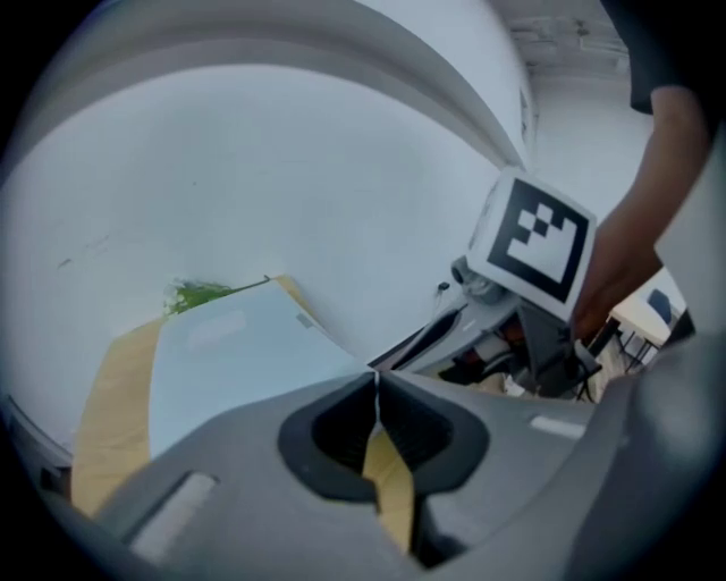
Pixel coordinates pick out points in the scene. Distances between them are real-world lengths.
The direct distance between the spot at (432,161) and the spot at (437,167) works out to 4.3 cm.
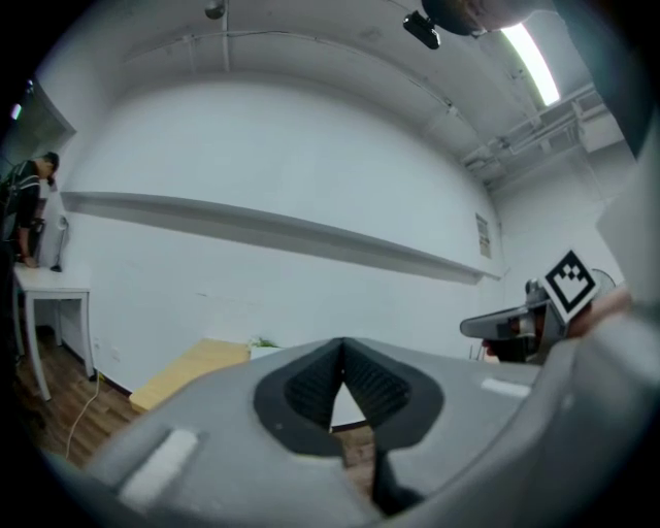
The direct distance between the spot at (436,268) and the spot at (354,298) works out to 89.7 cm.
